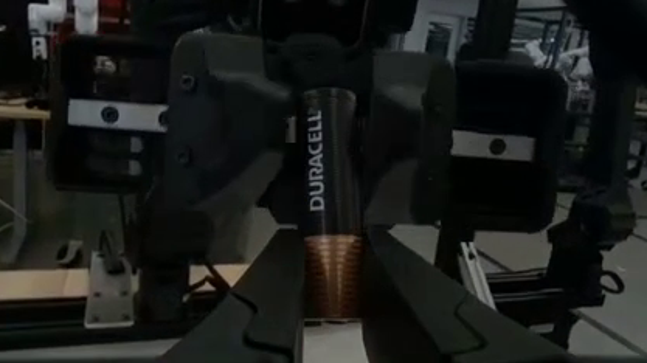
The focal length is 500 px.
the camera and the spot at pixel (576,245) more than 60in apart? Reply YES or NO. NO
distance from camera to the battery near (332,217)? Around 0.101m
